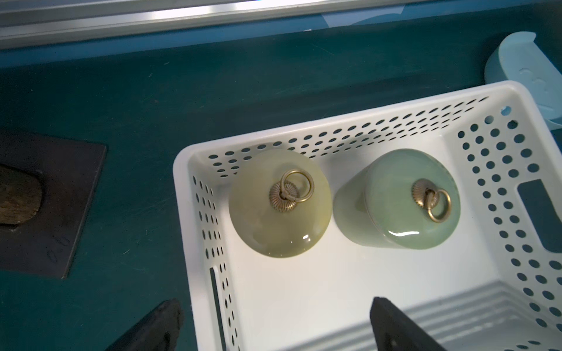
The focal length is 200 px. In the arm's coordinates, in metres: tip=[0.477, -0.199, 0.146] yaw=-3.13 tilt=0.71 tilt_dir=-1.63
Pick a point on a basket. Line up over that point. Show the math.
Basket: at (479, 288)
Where the gripper would land: (270, 267)
Offset right in the picture ≈ 0.244 m
Offset up in the picture ≈ -0.025 m
Picture right, in the arm's axes = (cos(yaw), sin(yaw)) = (cos(-3.13), sin(-3.13)) = (-1.000, -0.012)
Picture up, in the arm's axes = (-sin(yaw), cos(yaw)) = (0.012, -1.000)
Move = offset right · picture right + offset up · picture up = 0.244 · (-1.000, -0.012) + (-0.025) · (0.012, -1.000) = (-0.244, 0.022) m
Target = tip + move = (0.477, -0.199) + (-0.244, 0.022) = (0.233, -0.177) m
Distance to move = √((-0.244)² + 0.022²) = 0.245 m
Lined up before moving (within 0.02 m)? 0.245 ≥ 0.02, so no
